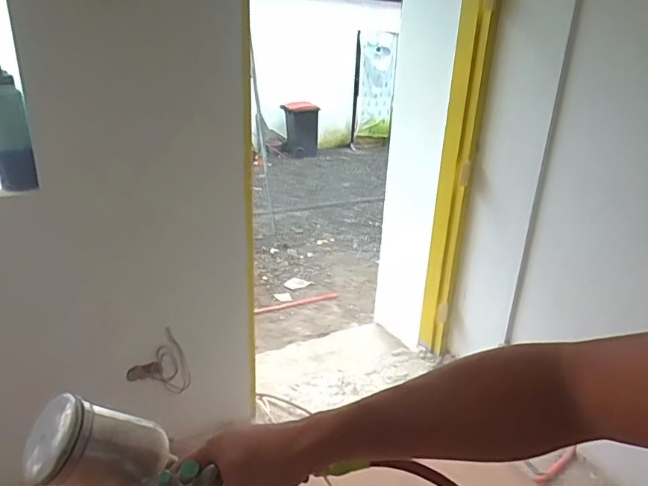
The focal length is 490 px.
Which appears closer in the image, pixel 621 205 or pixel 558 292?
pixel 621 205

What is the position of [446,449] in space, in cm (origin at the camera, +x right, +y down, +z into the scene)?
(10.5, 17.7, 42.0)

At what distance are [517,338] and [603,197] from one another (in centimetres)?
71.1

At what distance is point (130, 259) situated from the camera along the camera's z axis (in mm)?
1761

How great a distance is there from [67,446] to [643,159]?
1155 mm

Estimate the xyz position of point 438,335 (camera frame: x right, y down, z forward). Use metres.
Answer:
(0.528, 0.431, 2.275)

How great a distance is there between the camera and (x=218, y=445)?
0.451m

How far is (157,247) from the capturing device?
5.927ft

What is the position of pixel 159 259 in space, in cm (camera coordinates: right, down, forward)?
(-59.7, 6.2, 182.6)

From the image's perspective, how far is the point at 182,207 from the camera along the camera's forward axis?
1757 mm

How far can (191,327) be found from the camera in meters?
1.924

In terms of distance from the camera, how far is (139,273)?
1.796 metres

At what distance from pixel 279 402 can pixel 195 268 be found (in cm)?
59.7

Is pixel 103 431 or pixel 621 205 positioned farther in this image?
pixel 621 205

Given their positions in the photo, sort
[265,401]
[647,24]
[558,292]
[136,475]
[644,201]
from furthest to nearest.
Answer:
[265,401], [558,292], [644,201], [647,24], [136,475]

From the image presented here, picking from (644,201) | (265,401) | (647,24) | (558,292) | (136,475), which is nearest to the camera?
(136,475)

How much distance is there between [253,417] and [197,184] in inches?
34.57

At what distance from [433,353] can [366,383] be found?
0.423 m

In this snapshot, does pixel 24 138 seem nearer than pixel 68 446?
No

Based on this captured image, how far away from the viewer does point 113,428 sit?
477 mm

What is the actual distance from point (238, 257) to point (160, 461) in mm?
1433

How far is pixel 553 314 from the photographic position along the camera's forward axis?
1512mm

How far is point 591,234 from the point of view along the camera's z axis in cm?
126.4
